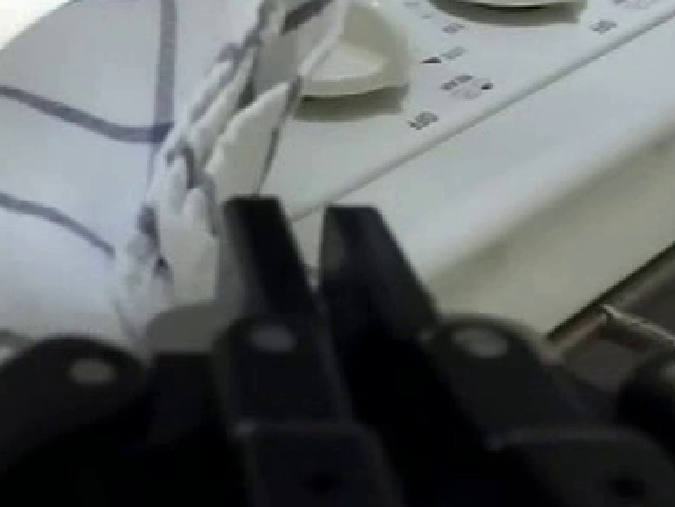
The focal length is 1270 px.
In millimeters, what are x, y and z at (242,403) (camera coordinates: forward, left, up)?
(120, 9, -14)

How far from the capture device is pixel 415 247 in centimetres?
30.4

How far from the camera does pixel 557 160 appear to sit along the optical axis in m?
0.344

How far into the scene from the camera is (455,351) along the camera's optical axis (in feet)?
0.454

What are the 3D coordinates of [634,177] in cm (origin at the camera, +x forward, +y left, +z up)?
(36.8, -7.8, 2.1)

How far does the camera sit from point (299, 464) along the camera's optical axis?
4.09 inches

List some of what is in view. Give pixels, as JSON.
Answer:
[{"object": "towel", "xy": [37, 171]}]

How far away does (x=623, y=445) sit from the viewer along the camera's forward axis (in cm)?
11.3

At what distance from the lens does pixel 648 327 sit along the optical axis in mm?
388

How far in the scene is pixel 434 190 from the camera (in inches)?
12.70

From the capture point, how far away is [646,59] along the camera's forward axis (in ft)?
1.291
